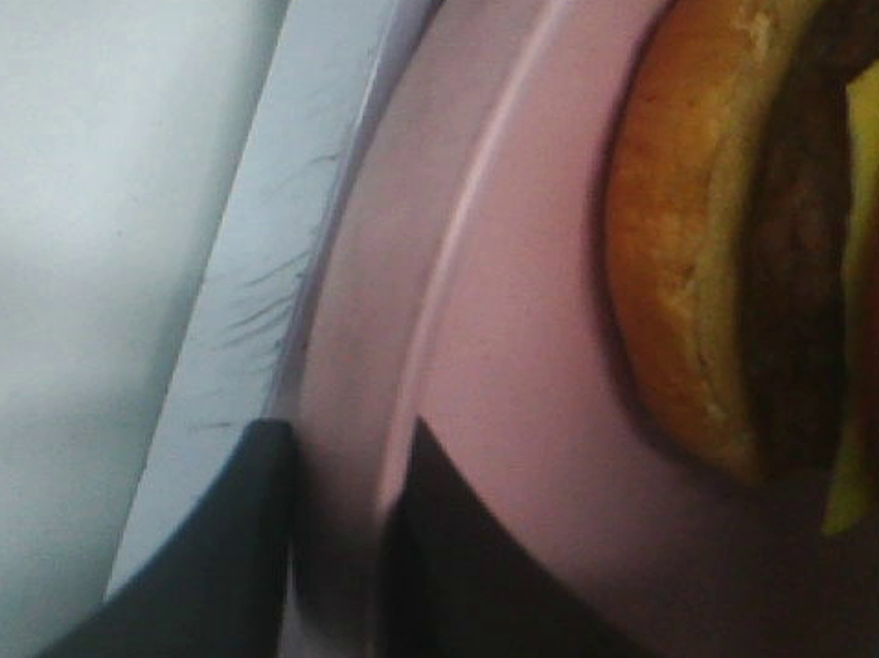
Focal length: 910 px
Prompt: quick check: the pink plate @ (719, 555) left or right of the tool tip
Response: right

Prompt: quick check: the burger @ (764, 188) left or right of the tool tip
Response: right

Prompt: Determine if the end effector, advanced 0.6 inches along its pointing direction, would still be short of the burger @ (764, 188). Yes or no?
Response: yes

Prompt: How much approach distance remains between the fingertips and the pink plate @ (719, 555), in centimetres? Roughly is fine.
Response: 6

